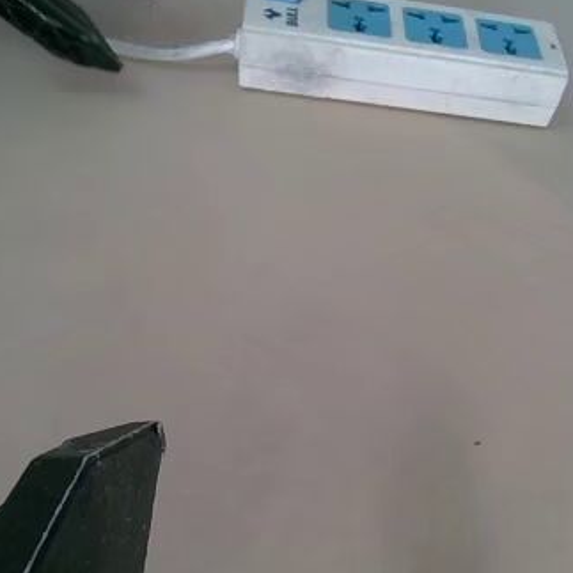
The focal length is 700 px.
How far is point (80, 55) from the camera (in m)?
0.349
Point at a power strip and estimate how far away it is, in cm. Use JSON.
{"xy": [309, 39], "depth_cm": 36.0}
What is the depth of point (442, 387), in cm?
28.6
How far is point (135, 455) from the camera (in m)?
0.090
